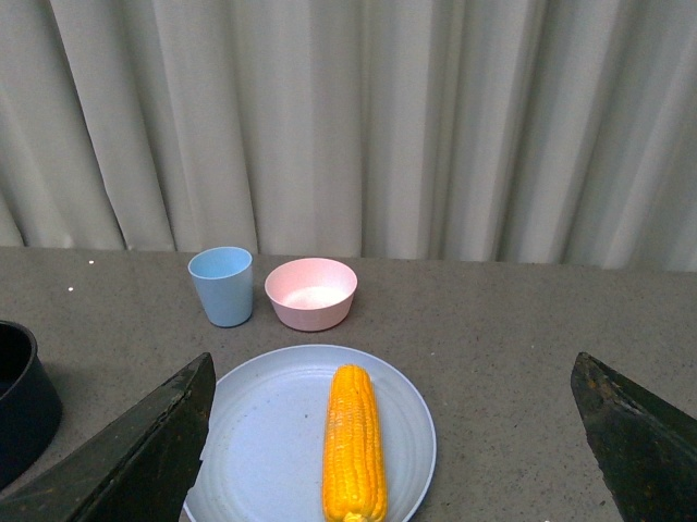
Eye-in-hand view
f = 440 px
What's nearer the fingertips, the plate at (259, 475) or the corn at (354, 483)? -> the corn
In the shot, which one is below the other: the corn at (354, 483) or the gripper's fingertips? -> the corn at (354, 483)
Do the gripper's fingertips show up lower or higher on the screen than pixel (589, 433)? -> higher
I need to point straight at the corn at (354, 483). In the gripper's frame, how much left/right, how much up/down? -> 0.004 m left; 0.228 m down
